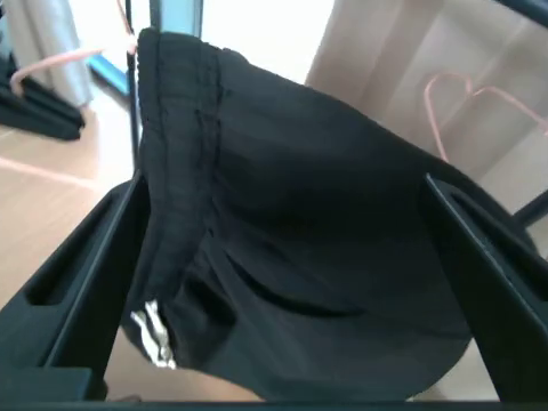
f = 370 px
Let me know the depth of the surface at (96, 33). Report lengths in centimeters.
163 cm

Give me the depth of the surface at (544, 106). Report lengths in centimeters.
55 cm

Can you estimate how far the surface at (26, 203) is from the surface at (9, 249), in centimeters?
19 cm

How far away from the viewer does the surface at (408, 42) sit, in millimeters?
638 mm

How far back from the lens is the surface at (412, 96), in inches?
27 in

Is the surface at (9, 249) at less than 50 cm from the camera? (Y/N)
N

